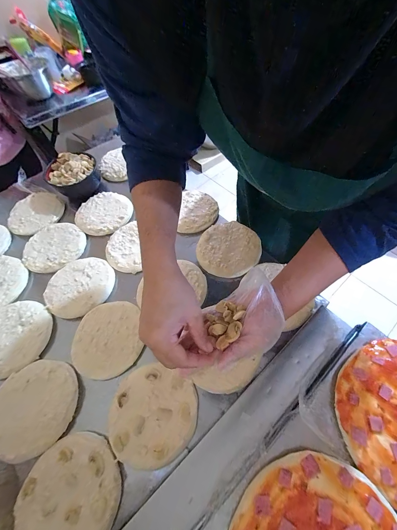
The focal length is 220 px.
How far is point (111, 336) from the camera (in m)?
0.434
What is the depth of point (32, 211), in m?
0.633
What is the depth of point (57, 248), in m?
0.564
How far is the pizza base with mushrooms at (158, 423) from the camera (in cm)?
36.8
